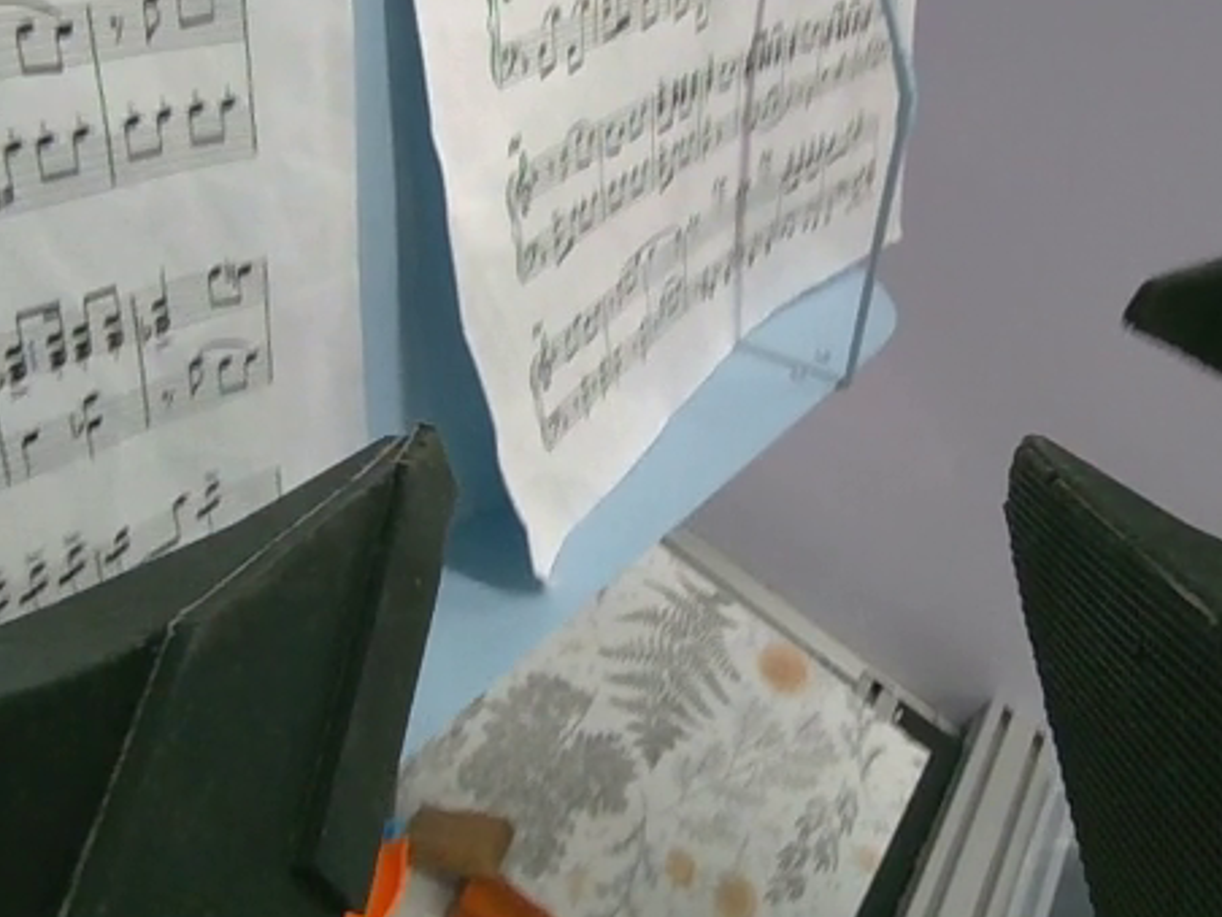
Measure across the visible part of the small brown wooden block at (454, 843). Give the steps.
True size ≈ 5.6 cm
Edge pixels: (409, 838), (505, 850)
Apparent size = sqrt((505 - 409)^2 + (850 - 838)^2) = 97 px
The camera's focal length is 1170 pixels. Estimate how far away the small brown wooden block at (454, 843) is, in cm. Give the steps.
Distance = focal length * true size / apparent size = 1170 * 5.6 / 97 = 67.5 cm
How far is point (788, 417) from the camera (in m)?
0.321
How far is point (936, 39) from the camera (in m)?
0.709
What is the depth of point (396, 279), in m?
0.212
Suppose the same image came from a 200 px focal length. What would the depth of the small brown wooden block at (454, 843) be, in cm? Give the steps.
Distance = focal length * true size / apparent size = 200 * 5.6 / 97 = 11.5 cm
